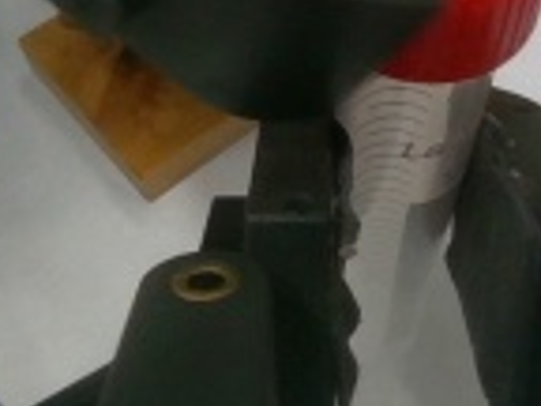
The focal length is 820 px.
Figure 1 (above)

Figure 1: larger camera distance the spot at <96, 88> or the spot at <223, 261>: The spot at <96, 88>.
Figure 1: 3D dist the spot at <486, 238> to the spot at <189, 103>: 159 millimeters.
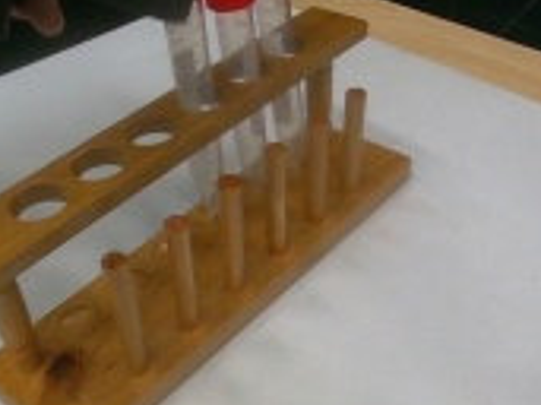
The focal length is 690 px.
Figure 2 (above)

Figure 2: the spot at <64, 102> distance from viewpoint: 492 millimeters.
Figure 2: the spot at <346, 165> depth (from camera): 354 millimeters.
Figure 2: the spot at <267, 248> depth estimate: 327 millimeters.
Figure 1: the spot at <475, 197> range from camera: 89 millimeters.
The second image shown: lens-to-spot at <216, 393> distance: 283 millimeters.
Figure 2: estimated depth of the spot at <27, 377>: 272 millimeters.
